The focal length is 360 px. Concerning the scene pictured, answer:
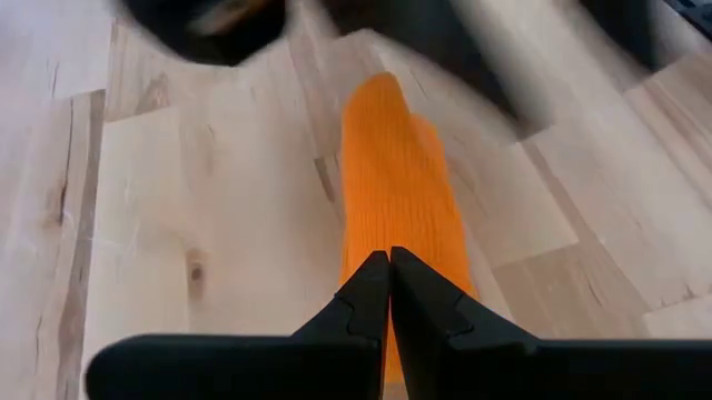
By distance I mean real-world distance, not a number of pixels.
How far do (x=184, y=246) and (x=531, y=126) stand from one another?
0.629 feet

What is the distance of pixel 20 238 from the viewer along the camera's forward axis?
183 mm

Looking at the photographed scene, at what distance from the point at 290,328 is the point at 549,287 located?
0.113m

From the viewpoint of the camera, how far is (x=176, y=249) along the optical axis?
17.5 cm

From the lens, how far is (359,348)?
0.034m

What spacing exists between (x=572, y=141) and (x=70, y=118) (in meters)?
0.295

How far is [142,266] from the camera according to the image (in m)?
0.172

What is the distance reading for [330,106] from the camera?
8.36 inches

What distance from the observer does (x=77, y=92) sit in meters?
0.232

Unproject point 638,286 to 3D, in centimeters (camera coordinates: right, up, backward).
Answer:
(11.9, -3.5, -15.3)

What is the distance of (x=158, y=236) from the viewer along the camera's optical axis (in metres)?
0.179

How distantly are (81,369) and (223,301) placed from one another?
0.207ft

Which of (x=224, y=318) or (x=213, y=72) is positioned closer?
(x=224, y=318)

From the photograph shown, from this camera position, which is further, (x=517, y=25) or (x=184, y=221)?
(x=517, y=25)

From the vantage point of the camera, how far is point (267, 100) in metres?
0.218

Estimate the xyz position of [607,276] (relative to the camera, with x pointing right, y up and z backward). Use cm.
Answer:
(10.8, -3.2, -15.5)

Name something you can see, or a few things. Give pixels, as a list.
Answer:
- bandage [396, 211]

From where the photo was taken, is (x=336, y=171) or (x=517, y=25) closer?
(x=336, y=171)
